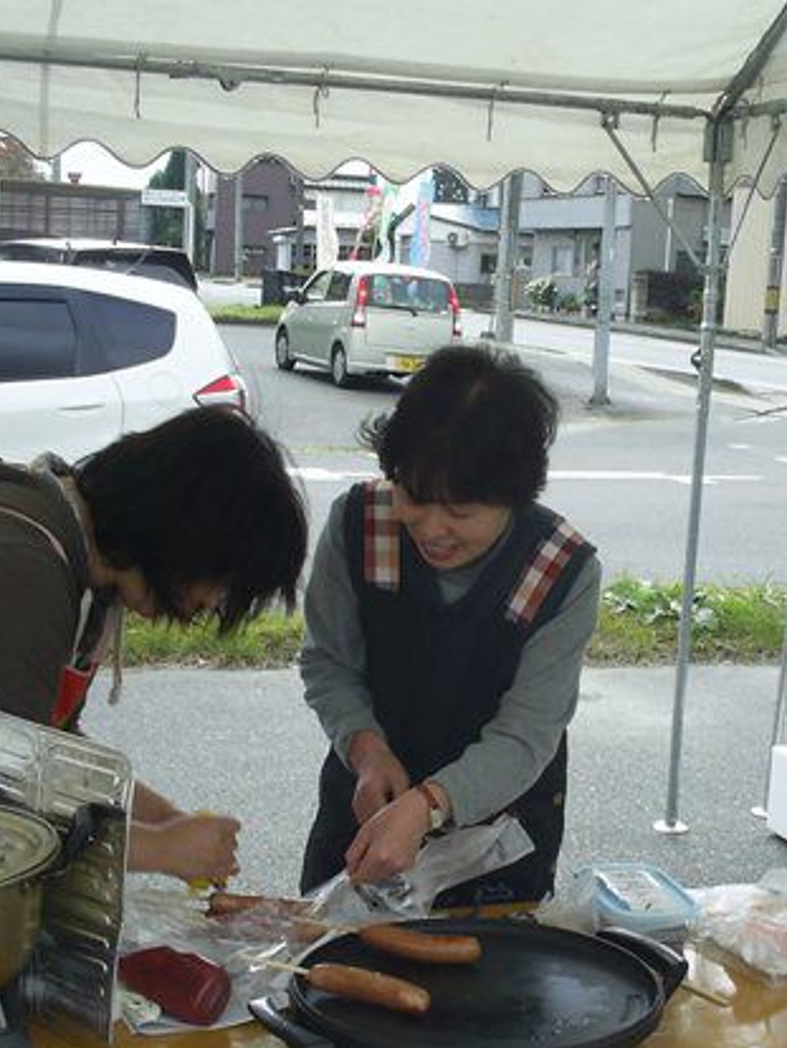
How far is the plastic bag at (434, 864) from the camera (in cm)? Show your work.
Edge pixels: (318, 920), (528, 834)
Real size ≈ 31.8 cm
Size in pixels = sqrt((528 - 318)^2 + (920 - 834)^2) = 227 px
Focal length ≈ 1530 px
Distance = focal length * real size / size in pixels = 1530 * 31.8 / 227 = 214.3 cm
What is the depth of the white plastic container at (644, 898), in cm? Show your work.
Edge pixels: (590, 883), (698, 913)
Real size ≈ 15.8 cm
Size in pixels = sqrt((698 - 590)^2 + (913 - 883)^2) = 112 px
Distance = focal length * real size / size in pixels = 1530 * 15.8 / 112 = 215.8 cm
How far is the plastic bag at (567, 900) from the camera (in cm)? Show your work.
Edge pixels: (534, 915), (598, 915)
Real size ≈ 8.8 cm
Size in pixels = 598 - 534 = 64 px
Distance = focal length * real size / size in pixels = 1530 * 8.8 / 64 = 210.4 cm
